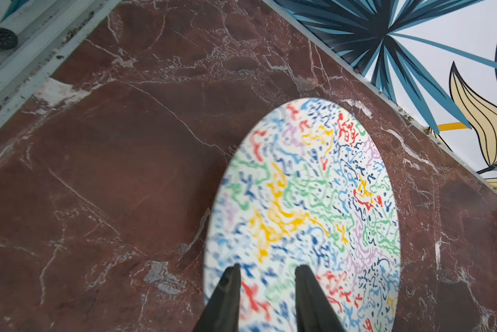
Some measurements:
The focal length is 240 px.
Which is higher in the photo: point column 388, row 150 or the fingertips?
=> point column 388, row 150
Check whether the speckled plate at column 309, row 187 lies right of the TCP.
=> yep
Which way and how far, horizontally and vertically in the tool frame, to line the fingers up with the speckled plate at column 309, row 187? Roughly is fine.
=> 0.04 meters to the right, then 0.05 meters down
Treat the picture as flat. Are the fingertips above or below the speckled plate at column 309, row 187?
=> below
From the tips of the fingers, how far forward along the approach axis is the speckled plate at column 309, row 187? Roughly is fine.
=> 0.11 meters
